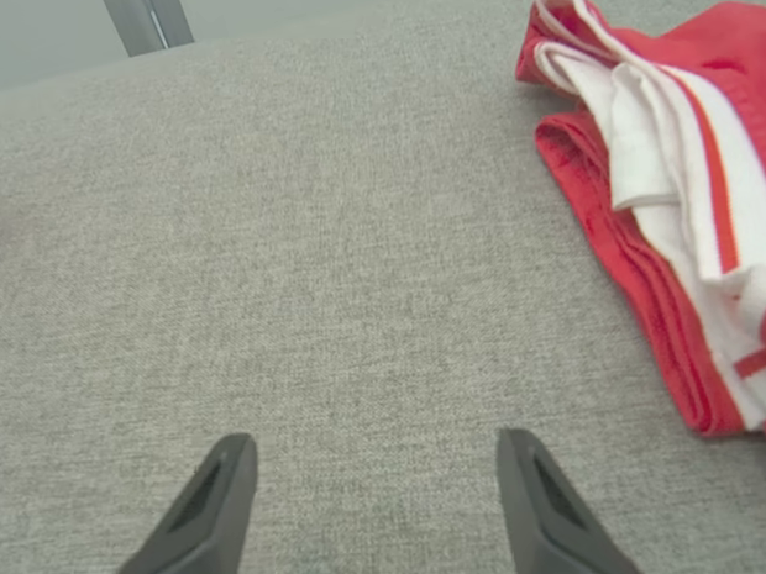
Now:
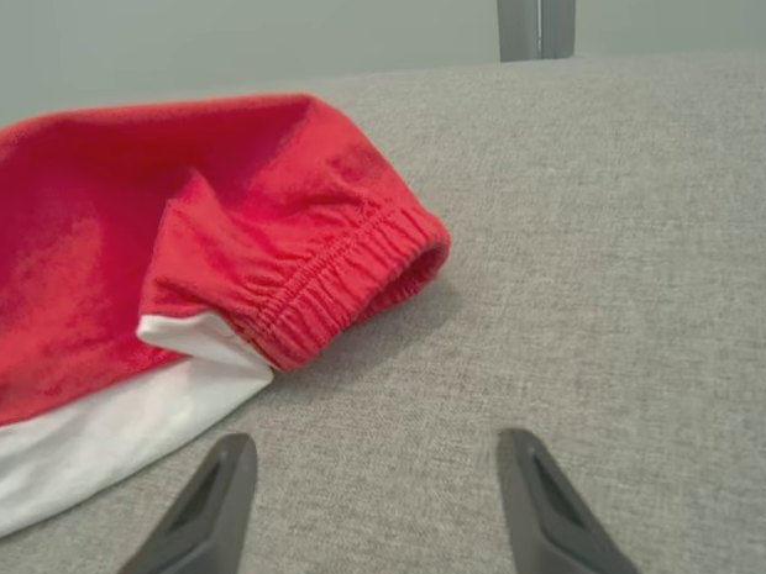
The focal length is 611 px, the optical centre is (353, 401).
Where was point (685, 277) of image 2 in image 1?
[76, 208]
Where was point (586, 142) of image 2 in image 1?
[57, 126]
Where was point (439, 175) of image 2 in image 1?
out of view
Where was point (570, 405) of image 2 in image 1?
out of view
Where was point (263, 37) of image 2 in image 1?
out of view
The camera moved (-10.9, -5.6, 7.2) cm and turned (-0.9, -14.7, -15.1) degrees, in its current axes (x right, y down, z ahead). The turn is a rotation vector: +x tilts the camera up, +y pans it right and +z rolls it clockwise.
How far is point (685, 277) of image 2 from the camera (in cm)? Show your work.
Same point in image 1: (76, 208)
Lens distortion: small
Corrected for the turn = (76, 208) rotated by (0.9, 14.7, 15.1) degrees = (302, 169)
Disparity in x = 302 - 685 = -383 px
Pixels from centre = 302 - 353 = -51 px
Depth = (focal length * move right - pixels from centre * move ahead) / disparity = (611 * (-10.9) - (-51) * 7.2) / (-383) = (-6659.9 - (-367.2)) / (-383) = -6292.7 / (-383) = 16.4 cm
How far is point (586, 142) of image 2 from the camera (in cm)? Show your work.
Same point in image 1: (57, 126)
Lens distortion: small
Corrected for the turn = (57, 126) rotated by (0.9, 14.7, 15.1) degrees = (305, 90)
Disparity in x = 305 - 586 = -281 px
Pixels from centre = 305 - 353 = -48 px
Depth = (focal length * move right - pixels from centre * move ahead) / disparity = (611 * (-10.9) - (-48) * 7.2) / (-281) = (-6659.9 - (-345.6)) / (-281) = -6314.3 / (-281) = 22.5 cm
